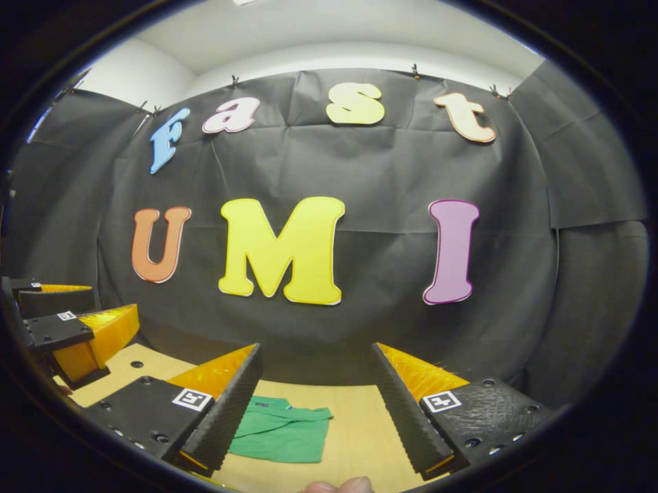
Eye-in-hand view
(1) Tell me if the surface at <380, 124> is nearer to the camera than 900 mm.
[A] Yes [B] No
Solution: A
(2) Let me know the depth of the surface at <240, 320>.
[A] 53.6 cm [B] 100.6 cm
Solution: A
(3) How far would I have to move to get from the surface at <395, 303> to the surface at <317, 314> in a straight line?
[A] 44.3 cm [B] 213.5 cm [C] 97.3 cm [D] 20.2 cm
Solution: D
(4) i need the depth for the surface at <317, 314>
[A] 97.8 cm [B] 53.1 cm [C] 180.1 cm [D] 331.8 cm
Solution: B
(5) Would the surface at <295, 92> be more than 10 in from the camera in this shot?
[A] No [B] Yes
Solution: B
